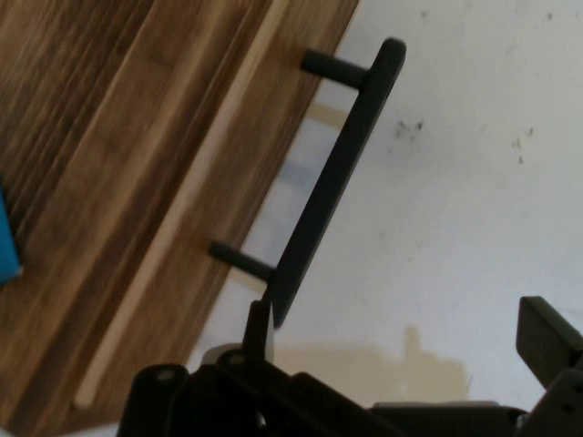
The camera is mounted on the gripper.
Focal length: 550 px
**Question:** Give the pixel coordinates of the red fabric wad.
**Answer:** The camera can't see the red fabric wad from here.

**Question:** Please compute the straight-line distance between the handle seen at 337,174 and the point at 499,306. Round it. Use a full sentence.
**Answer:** The segment joining the handle seen at 337,174 and the point at 499,306 has a length of 13 cm.

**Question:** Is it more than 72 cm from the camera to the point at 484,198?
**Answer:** nope

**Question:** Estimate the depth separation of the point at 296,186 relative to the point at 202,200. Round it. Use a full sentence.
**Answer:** Subtracting the depth of the point at 202,200 from that of the point at 296,186 gives 10 cm.

